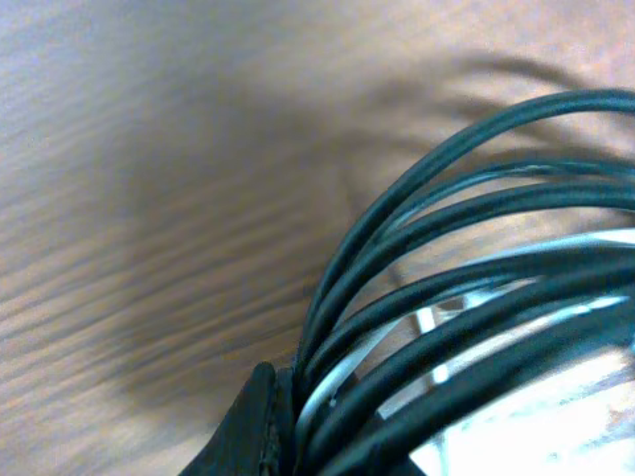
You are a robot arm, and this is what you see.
- From the spot at column 283, row 50, how far is the spot at column 265, row 32 (centimeters)? Return JSON.
- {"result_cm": 0.8}
- What's the camera depth reading for the spot at column 265, row 32 (centimeters)? Return JSON.
- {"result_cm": 12.7}
- So how far away from us is the spot at column 355, row 294 in this picture (centimeters)? Return JSON.
- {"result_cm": 11.4}
- Depth reading at the spot at column 393, row 163 (centimeters)? Return JSON.
- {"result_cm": 12.3}
- How far is the spot at column 283, row 50 from me, looking through this camera (centimeters)? Return JSON.
- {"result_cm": 12.6}
- Tell me how far into the scene the spot at column 27, row 357 sits, measured from the camera. I need it in centimeters. Return JSON.
- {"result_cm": 12.4}
